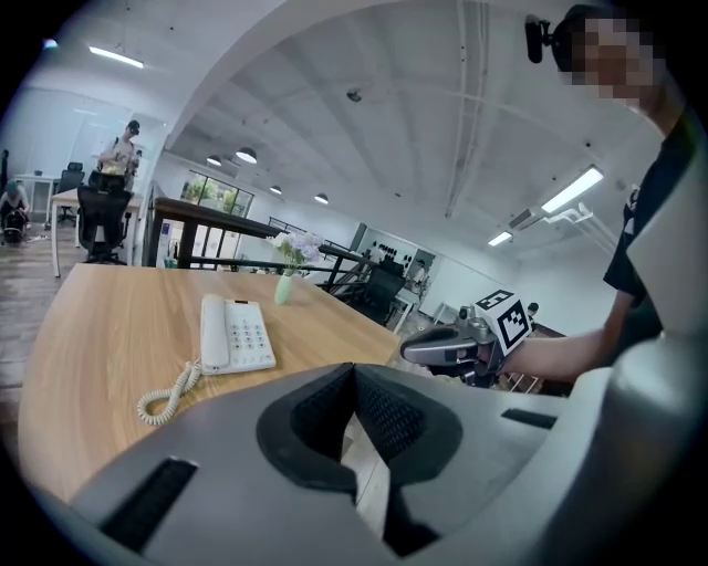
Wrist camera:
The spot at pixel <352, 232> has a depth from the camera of 5.89 meters.
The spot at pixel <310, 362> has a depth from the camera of 0.44 meters.
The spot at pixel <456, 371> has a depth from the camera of 0.23 meters.
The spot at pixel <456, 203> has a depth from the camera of 3.70 meters.
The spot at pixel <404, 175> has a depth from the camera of 3.82 meters.
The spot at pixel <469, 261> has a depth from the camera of 4.58 meters.
